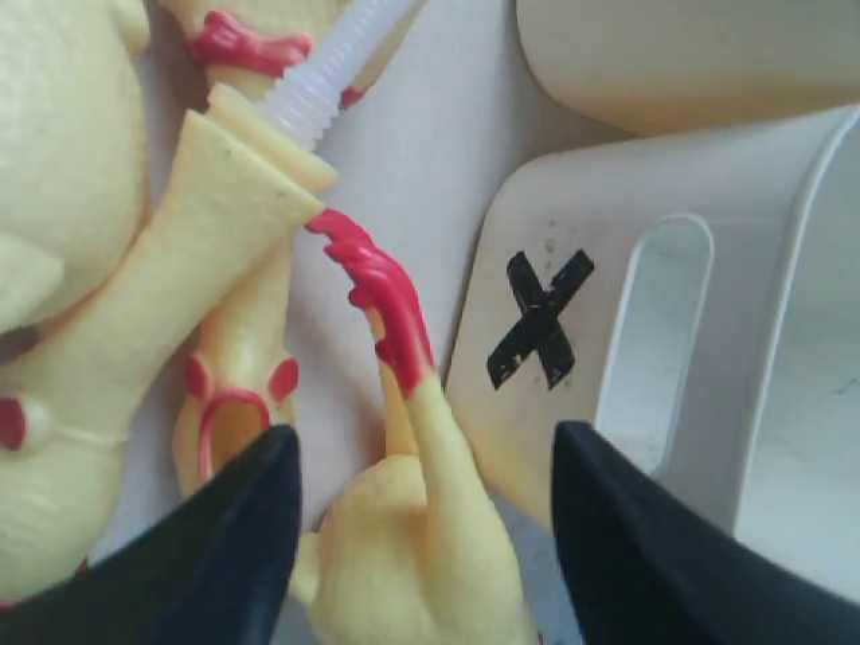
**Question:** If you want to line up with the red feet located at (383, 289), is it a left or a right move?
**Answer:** Hmm, left.

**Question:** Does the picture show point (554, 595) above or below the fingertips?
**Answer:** In the picture, point (554, 595) is below the fingertips.

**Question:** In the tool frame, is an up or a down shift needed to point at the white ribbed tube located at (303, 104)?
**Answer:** It's up in the gripper's frame.

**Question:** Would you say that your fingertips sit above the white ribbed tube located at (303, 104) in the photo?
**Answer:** Nope.

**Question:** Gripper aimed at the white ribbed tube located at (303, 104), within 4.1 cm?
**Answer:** nope

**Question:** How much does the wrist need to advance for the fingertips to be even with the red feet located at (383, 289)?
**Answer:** That'd be 6.3 cm.

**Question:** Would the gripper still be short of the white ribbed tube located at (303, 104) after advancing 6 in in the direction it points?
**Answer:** nope

